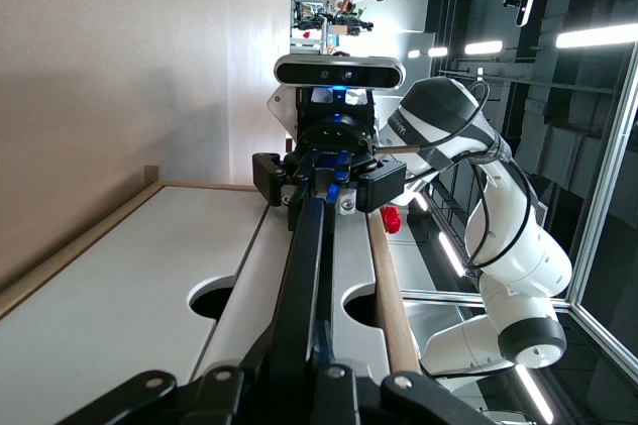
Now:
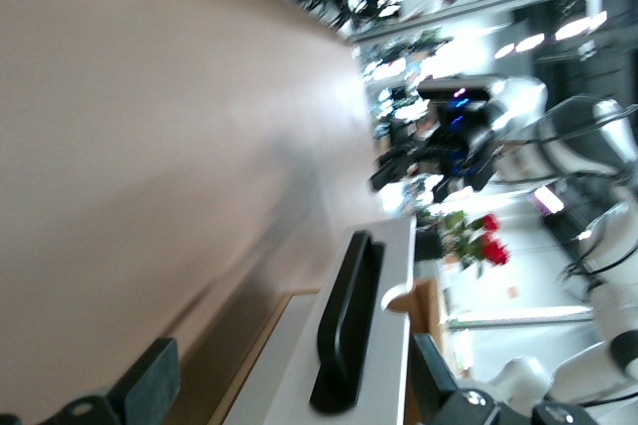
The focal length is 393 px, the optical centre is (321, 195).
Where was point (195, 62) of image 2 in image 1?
out of view
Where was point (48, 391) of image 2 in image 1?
out of view
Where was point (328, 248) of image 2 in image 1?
[220, 164]
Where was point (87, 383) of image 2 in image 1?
out of view
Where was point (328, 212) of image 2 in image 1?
[229, 121]
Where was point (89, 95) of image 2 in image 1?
out of view
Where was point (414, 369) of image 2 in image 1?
on the gripper
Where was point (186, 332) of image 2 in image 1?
out of view
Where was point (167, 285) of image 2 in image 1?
out of view
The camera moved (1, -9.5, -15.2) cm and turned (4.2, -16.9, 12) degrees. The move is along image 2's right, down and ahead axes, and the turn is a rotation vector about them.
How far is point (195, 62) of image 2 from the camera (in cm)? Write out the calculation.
Match in image 1: out of view, so can't triangulate
Depth ≈ 43.3 cm
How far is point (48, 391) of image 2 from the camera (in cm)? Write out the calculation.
Match in image 1: out of view, so can't triangulate
Depth ≈ 22.8 cm
